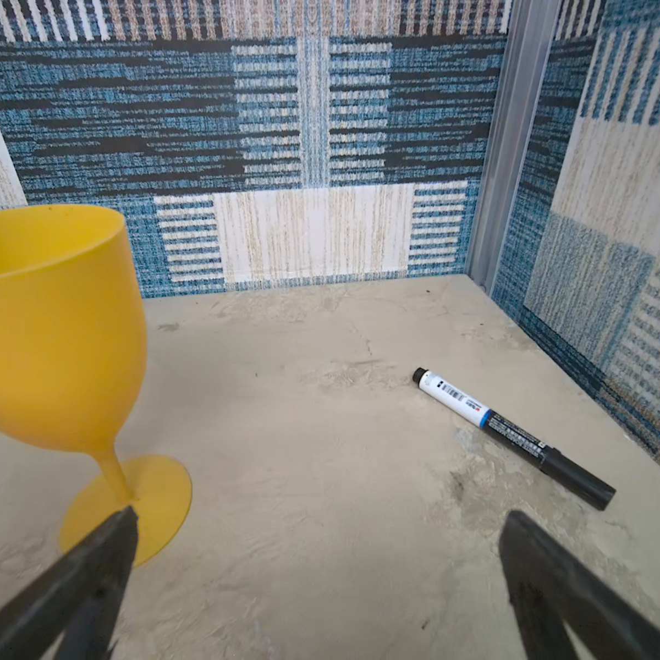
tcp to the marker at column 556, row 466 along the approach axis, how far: 116 mm.
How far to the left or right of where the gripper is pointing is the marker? Right by 153 mm.
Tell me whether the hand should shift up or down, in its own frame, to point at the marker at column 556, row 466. Down.
